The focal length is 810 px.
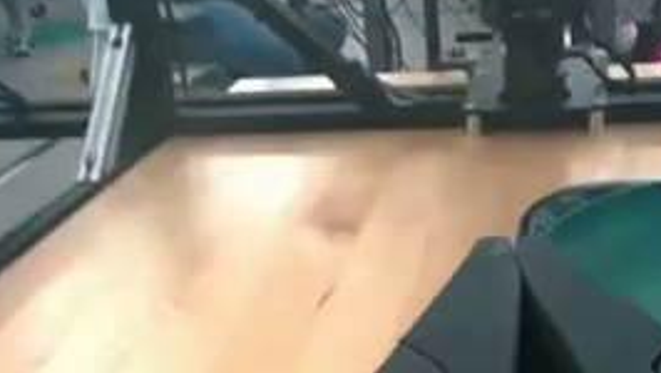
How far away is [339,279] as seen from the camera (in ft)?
1.63

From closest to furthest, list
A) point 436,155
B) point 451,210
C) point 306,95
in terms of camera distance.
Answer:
point 451,210 → point 436,155 → point 306,95

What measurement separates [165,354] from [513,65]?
1.324ft

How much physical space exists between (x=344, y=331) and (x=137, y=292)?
0.15 metres

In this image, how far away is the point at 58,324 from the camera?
49.6 cm

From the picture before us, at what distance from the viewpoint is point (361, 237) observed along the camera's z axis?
1.793 feet

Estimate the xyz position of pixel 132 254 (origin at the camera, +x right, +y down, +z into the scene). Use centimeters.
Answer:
(-13.0, 4.5, 56.6)

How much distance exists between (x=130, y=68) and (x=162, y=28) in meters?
0.05

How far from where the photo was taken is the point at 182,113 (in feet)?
2.59

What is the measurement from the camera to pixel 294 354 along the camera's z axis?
0.43 meters

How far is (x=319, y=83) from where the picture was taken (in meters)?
0.82

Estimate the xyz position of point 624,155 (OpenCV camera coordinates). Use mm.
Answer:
(240, -25, 624)

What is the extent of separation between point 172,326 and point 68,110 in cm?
44.6

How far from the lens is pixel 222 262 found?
540 millimetres

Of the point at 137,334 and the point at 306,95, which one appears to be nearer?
the point at 137,334

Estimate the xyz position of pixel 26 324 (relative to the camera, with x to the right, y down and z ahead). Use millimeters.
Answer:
(-175, 79, 501)

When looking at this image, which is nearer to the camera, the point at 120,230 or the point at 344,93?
the point at 120,230

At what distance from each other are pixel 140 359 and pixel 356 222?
181 mm

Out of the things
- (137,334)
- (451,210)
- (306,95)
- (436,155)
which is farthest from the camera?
(306,95)

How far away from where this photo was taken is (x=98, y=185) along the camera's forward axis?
698 millimetres

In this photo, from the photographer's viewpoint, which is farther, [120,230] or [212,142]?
[212,142]

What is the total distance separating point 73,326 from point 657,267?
33.6cm

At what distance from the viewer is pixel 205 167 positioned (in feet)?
2.32
